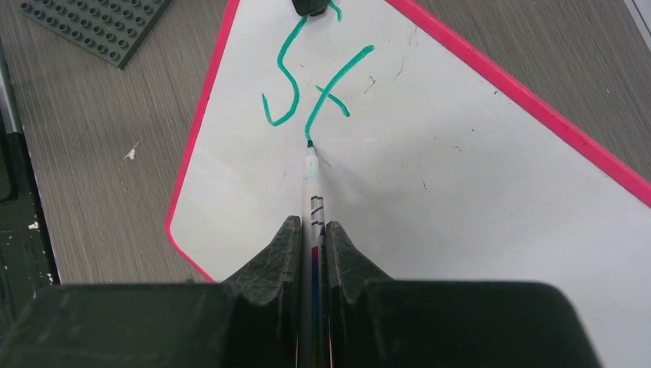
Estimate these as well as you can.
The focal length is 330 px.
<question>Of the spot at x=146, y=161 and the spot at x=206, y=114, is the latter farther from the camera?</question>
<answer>no</answer>
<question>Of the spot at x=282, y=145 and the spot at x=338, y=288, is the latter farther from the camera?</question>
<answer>no</answer>
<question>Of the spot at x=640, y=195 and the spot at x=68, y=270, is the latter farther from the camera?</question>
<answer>yes</answer>
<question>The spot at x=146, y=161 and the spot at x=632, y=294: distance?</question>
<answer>Approximately 386 millimeters.</answer>
